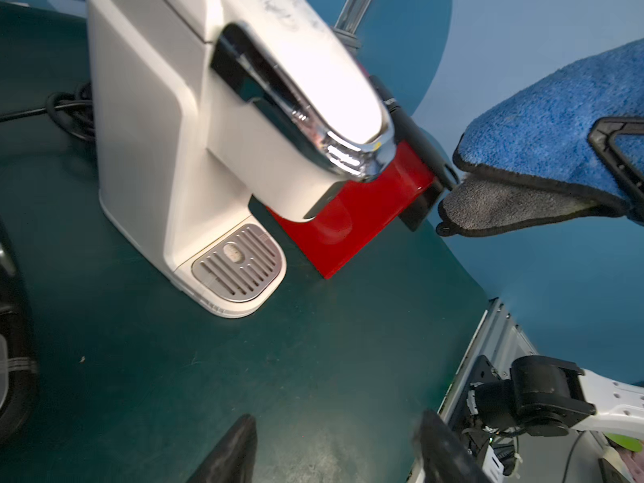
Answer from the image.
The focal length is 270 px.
estimated depth of the spot at column 612, row 389 - 31.3cm.
the spot at column 549, row 168 distance from lens - 18.5cm.
the spot at column 116, row 289 z-depth - 25.6cm.
larger camera distance the spot at column 442, row 94 or the spot at column 625, row 403 - The spot at column 442, row 94.
the spot at column 44, row 93 depth - 30.6cm.
the spot at column 442, row 94 → the spot at column 549, row 168 length - 39.6cm.
depth to the spot at column 139, row 345 - 24.5cm.
